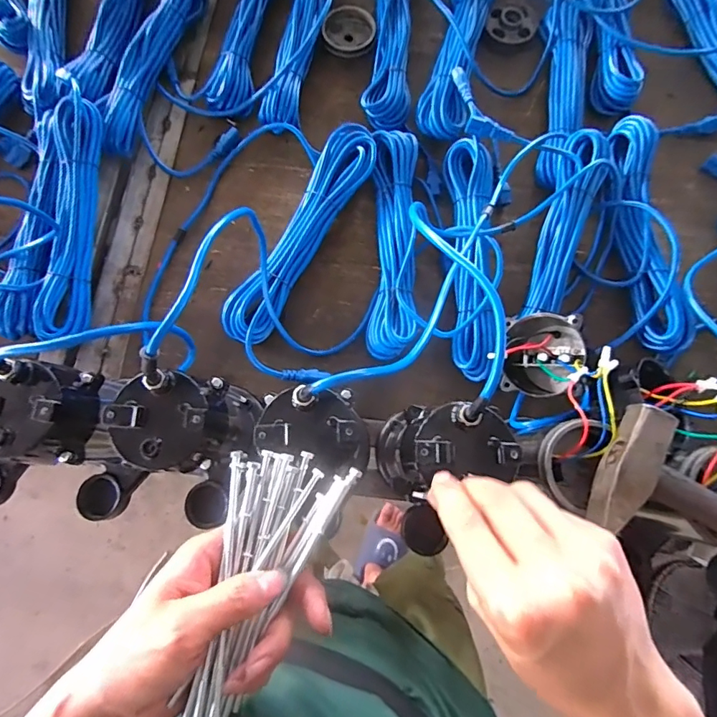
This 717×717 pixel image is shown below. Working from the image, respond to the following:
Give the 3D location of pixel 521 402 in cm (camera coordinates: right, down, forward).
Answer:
(20.9, 5.5, 60.5)

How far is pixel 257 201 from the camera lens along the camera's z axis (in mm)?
681

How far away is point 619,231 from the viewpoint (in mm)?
663

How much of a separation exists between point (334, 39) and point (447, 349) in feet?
1.855

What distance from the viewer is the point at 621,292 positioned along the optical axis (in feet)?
2.272

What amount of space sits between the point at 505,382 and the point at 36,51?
35.08 inches

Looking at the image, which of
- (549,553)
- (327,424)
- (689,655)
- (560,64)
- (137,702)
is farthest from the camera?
(560,64)

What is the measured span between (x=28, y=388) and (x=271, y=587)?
0.284 meters

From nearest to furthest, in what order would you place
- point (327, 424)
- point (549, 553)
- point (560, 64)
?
point (549, 553)
point (327, 424)
point (560, 64)

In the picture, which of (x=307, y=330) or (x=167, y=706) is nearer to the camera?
(x=167, y=706)

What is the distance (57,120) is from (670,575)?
111.6 cm

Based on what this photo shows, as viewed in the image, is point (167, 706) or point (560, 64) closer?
point (167, 706)

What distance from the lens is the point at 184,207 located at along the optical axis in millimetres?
681

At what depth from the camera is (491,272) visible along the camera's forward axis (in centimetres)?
61.1

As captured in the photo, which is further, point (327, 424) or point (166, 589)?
point (327, 424)

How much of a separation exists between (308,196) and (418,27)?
15.06 inches

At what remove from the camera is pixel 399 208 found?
647mm

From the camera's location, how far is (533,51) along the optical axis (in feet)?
2.467

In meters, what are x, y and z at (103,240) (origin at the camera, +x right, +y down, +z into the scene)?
(-0.393, -0.182, 0.667)

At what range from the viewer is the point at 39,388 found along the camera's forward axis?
0.392 meters

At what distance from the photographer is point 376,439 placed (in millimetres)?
604

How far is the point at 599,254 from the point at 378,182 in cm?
34.3

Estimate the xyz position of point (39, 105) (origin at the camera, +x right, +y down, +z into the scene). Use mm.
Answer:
(-499, -397, 660)
